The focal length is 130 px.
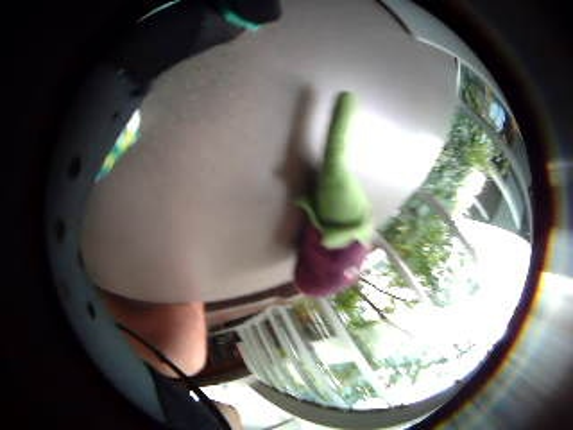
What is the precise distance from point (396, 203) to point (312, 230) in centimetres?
34.1

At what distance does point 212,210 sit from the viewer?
0.077 meters

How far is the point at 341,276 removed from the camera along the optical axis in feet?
0.348

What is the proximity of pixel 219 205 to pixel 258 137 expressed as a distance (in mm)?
46

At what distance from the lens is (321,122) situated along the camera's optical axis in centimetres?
6.9

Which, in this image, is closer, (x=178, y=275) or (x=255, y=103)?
(x=255, y=103)

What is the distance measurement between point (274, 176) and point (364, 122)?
79 mm

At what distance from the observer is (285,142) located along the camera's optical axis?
70 mm

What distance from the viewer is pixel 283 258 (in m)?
0.185

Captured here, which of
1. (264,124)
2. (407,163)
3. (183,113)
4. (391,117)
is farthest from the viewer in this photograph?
(407,163)

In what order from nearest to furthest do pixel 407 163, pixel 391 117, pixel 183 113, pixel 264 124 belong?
pixel 183 113, pixel 264 124, pixel 391 117, pixel 407 163

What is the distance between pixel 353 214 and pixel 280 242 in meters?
0.092

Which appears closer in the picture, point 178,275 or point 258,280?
point 178,275

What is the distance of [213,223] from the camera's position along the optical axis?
0.276 ft

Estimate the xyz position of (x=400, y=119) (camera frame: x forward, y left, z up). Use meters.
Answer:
(0.095, -0.111, 0.090)

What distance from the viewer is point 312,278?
0.409ft

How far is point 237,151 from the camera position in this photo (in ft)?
0.200

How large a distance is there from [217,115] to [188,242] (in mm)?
88

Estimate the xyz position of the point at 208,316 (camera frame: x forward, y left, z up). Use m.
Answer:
(0.423, 0.362, -0.480)

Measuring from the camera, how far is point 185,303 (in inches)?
6.10

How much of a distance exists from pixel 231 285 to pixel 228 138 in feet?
0.667

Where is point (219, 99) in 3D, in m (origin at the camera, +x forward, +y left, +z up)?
(0.041, 0.029, 0.044)

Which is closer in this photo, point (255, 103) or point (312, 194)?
point (255, 103)
